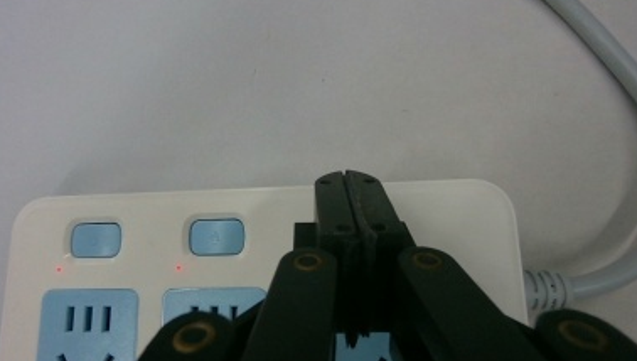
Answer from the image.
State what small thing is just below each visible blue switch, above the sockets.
a small red light
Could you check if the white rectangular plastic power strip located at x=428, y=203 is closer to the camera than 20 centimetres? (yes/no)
yes
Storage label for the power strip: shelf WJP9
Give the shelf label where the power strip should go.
WJP9
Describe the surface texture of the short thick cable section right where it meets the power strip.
ribbed with small slots
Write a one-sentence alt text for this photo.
A black robotic gripper reaches over a white power strip with blue switches and sockets on a pale surface.
